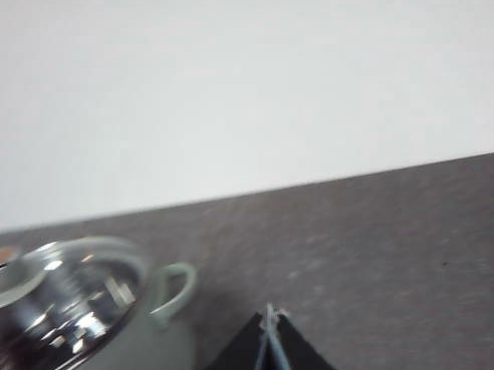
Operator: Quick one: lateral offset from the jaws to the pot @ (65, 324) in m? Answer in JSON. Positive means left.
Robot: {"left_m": 0.221}
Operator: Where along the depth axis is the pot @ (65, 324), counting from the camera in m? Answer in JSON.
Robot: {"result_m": 0.484}
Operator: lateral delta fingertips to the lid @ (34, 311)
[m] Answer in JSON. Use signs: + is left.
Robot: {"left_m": 0.246}
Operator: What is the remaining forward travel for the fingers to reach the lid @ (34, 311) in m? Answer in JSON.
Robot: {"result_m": 0.305}
